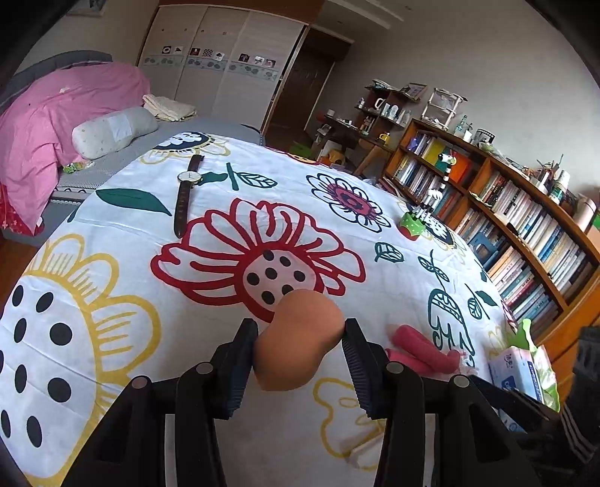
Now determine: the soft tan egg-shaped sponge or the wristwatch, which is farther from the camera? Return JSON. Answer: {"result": "wristwatch"}
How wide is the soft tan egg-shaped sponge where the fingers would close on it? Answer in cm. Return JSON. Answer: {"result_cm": 3.0}
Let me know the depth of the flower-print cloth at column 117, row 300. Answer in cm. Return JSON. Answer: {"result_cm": 12.2}
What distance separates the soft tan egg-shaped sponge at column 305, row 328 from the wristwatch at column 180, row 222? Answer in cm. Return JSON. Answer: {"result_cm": 15.5}
